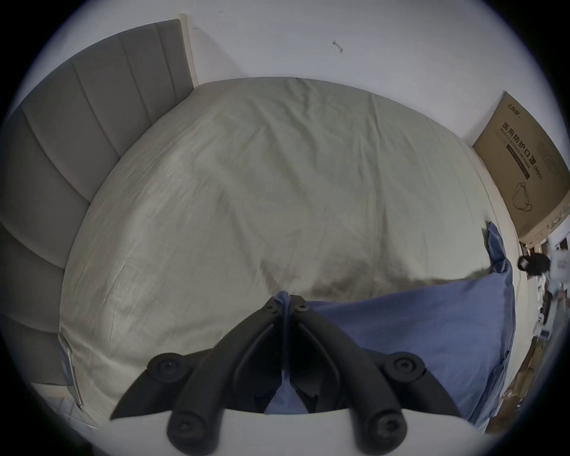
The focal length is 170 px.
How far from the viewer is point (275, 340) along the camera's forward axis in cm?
7.9

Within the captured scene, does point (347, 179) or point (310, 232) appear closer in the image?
point (310, 232)

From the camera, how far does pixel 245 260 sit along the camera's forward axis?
0.173m

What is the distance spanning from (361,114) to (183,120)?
462mm

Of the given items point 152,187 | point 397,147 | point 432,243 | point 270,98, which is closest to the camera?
point 432,243

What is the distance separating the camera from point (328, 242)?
185 mm

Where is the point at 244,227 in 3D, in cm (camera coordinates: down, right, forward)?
(-0.1, -4.7, 18.9)

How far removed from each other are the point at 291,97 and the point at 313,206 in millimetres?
365

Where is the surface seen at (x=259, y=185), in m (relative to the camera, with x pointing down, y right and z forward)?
(-0.058, -0.035, 0.218)

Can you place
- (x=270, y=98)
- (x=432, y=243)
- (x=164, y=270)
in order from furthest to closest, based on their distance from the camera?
(x=270, y=98)
(x=432, y=243)
(x=164, y=270)

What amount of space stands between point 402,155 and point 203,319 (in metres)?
0.430

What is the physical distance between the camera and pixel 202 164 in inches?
9.37

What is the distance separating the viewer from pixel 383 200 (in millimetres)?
217

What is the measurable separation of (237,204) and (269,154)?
102mm

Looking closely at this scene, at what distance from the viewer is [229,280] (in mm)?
162

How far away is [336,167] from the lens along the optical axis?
0.786 feet

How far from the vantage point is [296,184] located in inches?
8.68

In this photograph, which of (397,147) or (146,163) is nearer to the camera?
(146,163)

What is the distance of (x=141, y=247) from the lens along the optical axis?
17.2cm

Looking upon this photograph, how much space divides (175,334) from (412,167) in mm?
458

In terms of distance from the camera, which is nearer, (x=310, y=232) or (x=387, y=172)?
(x=310, y=232)

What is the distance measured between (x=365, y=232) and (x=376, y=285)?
6.5 cm

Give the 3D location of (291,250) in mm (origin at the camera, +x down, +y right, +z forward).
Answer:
(23, 7, 179)
